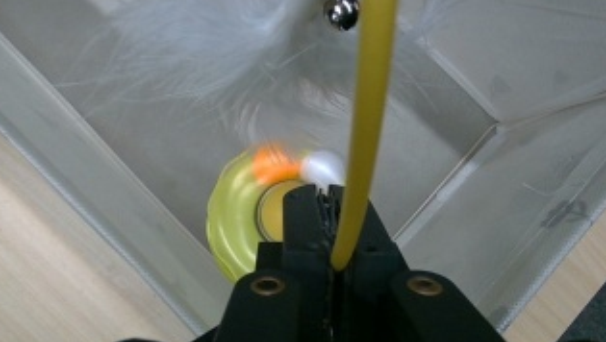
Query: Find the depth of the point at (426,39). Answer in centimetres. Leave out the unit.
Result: 39
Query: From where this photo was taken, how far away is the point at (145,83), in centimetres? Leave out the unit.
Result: 37
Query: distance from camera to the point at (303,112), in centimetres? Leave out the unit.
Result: 38
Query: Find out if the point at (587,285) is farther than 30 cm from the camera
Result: yes
